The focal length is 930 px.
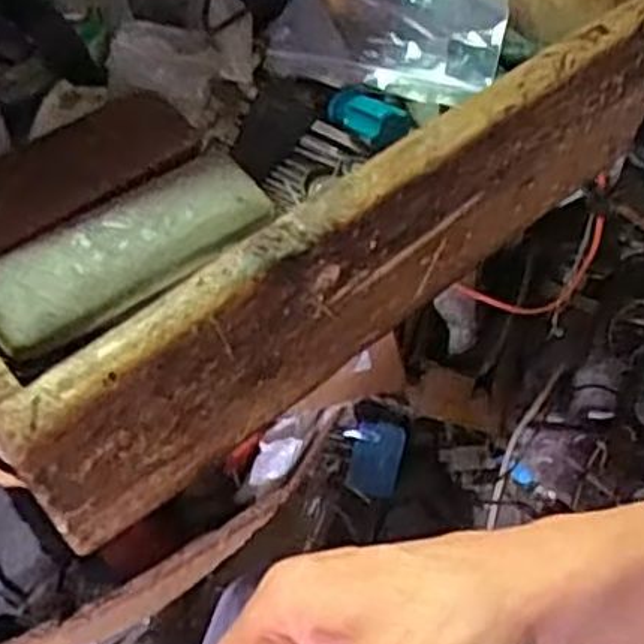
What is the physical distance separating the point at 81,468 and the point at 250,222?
0.543 ft

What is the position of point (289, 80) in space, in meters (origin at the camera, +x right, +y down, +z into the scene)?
(-0.020, -0.151, 0.576)

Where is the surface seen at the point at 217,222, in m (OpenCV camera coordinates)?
(-0.053, -0.051, 0.476)

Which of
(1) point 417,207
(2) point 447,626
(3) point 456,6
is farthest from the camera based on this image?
(3) point 456,6

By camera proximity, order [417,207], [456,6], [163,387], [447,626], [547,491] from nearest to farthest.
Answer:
[447,626]
[163,387]
[417,207]
[456,6]
[547,491]

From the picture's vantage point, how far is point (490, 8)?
0.510 meters

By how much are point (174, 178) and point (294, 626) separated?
251 millimetres

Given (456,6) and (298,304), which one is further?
(456,6)

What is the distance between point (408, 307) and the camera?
1.615 feet

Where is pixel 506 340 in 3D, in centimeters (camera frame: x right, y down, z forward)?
(20.3, 2.0, 101.7)

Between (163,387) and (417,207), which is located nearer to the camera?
(163,387)

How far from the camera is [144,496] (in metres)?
0.430

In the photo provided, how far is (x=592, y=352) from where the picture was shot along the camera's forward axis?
100.9 cm

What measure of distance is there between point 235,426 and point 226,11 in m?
0.265

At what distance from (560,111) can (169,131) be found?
21.4 centimetres

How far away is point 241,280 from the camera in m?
0.372

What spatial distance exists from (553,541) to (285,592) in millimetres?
94

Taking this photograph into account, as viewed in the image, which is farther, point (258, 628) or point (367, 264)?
point (367, 264)

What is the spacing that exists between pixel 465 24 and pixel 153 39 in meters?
0.178

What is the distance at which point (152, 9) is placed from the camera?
0.588 metres

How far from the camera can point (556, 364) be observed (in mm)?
1023

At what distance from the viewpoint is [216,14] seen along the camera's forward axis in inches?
22.30

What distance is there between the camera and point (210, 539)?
0.782 metres
